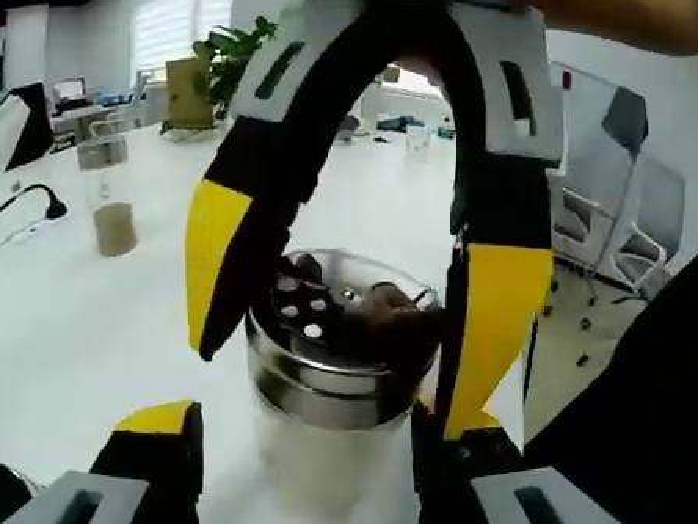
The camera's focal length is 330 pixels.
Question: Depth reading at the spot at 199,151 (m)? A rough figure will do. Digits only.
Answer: 0.69

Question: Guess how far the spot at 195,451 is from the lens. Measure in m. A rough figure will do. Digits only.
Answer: 0.08

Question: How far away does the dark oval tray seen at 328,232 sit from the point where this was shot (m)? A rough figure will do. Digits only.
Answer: no dark oval tray in this image

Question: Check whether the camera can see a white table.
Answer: yes

